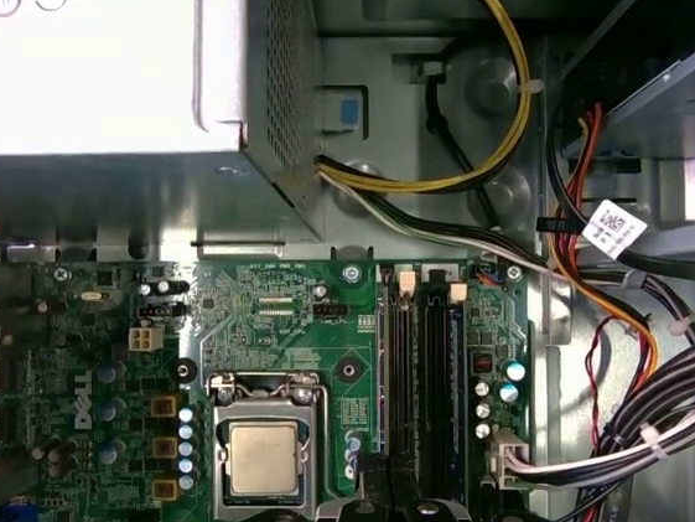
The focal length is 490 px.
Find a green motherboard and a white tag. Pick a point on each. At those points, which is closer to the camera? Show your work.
Green motherboard: at (181, 399), depth ≈ 21.8 cm
White tag: at (613, 228), depth ≈ 14.0 cm
Comparison: 14.0 < 21.8
Answer: white tag
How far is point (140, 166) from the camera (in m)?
0.09
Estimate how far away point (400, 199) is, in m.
0.23
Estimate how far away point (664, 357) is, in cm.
23.6
